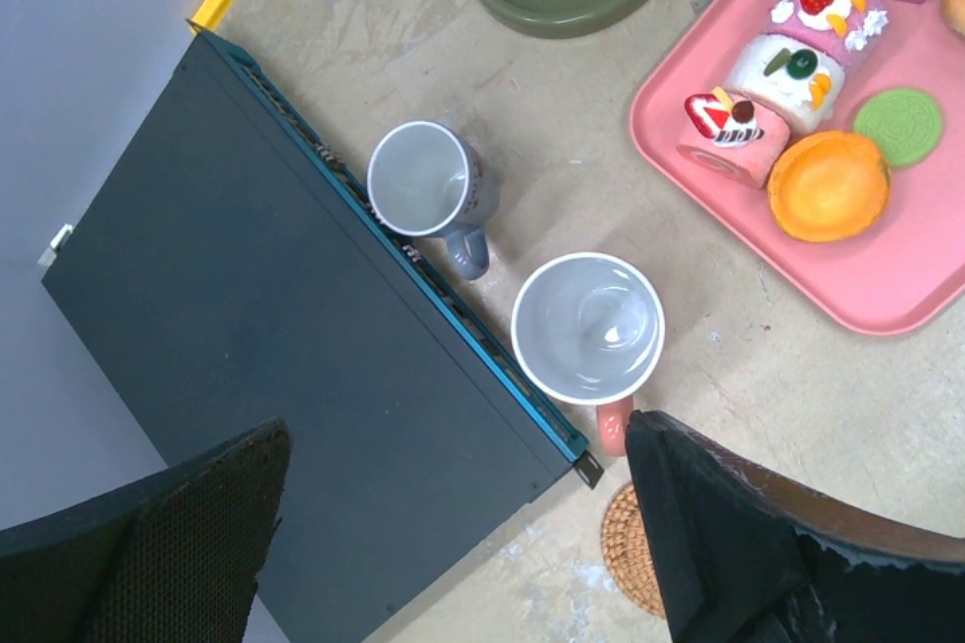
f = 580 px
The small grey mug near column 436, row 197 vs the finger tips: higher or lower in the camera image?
Higher.
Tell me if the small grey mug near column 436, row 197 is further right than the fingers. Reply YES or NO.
NO.
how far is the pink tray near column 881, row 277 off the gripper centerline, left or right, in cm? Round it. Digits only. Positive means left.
-24
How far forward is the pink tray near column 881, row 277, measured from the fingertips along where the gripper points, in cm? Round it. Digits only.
17
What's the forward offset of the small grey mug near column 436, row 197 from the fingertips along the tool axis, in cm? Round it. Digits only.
22
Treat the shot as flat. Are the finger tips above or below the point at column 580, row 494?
Above.
